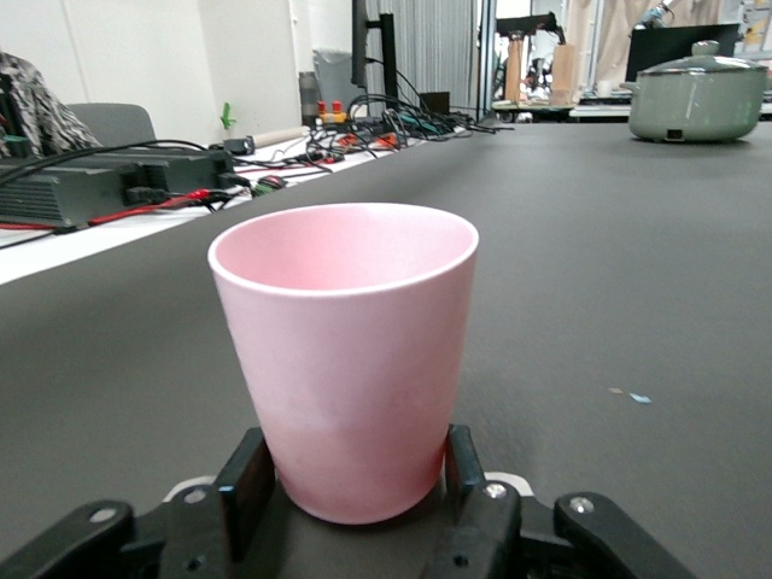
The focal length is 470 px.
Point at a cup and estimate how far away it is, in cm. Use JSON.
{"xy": [344, 298], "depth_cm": 9.3}
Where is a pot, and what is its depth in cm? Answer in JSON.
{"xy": [697, 97], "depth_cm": 91.3}
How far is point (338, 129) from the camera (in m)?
1.32
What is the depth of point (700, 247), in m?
0.37
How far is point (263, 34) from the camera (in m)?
2.49
